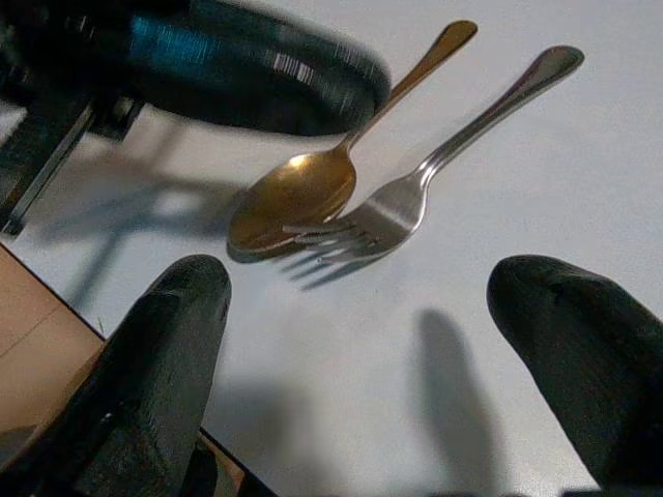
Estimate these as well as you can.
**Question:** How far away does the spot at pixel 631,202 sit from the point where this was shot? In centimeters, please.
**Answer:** 15.8

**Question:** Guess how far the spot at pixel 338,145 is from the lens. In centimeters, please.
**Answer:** 20.1

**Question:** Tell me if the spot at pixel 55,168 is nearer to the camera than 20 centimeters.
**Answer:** Yes.

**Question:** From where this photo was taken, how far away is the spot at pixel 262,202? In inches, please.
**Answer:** 7.2

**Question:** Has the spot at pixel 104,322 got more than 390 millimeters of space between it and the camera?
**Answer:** No.

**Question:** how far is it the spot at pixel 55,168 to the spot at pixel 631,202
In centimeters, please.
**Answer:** 19.3

